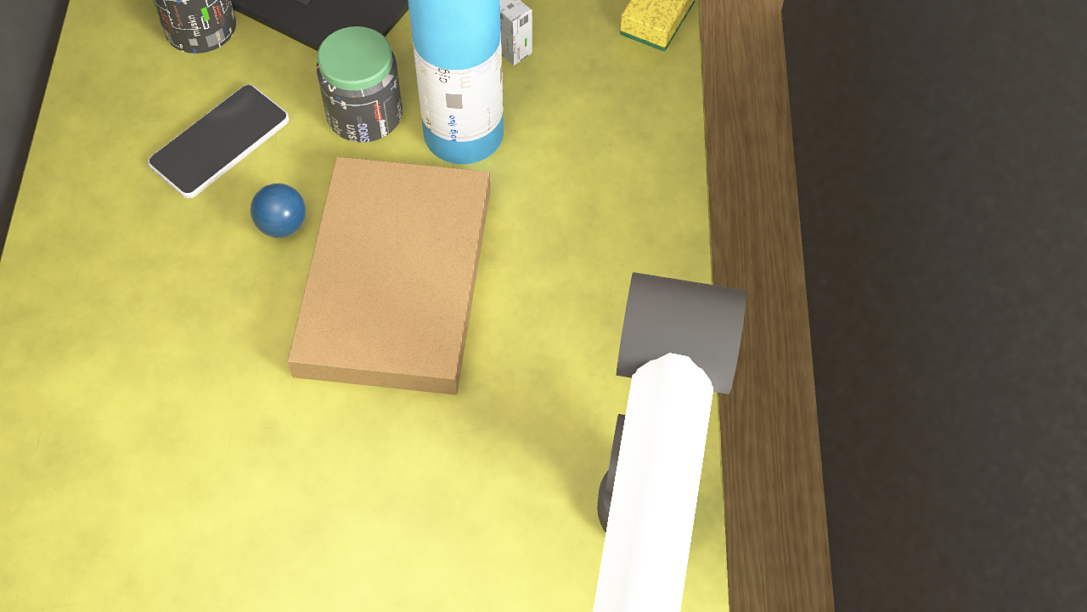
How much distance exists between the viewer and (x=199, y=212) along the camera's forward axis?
4.625 ft

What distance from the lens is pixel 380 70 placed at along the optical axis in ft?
4.517

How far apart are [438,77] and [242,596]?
52.8cm

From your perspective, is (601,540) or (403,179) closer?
(601,540)

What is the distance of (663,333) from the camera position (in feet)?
2.645

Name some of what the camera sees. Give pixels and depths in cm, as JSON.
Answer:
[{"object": "box", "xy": [392, 276], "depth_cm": 133.1}, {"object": "phone", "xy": [218, 141], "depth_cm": 144.6}]

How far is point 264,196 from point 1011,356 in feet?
2.441

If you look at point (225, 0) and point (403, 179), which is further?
point (225, 0)

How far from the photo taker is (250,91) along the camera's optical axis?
1481mm

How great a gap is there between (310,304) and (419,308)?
0.107 metres

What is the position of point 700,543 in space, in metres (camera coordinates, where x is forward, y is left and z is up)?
(1.230, -0.144, -0.218)

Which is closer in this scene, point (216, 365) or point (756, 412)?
point (216, 365)

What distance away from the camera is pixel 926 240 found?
1.547 meters

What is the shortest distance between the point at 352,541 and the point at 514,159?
1.500ft

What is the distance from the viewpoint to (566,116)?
4.846ft

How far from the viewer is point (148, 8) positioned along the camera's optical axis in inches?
61.12

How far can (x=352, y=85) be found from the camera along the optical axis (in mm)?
1372

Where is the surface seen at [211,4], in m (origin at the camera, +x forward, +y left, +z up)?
(1.461, 0.363, 0.329)
